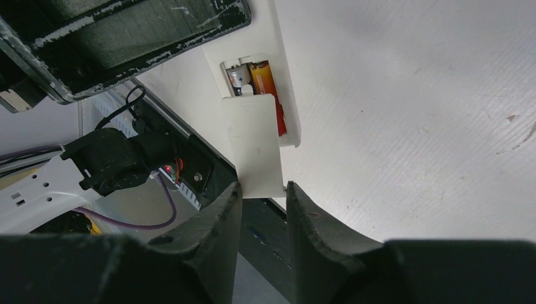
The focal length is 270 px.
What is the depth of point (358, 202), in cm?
30.8
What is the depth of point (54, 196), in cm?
34.5
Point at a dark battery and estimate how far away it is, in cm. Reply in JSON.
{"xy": [239, 74], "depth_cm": 12.9}
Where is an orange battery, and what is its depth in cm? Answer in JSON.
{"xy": [259, 68], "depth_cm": 12.8}
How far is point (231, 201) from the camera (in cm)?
10.9
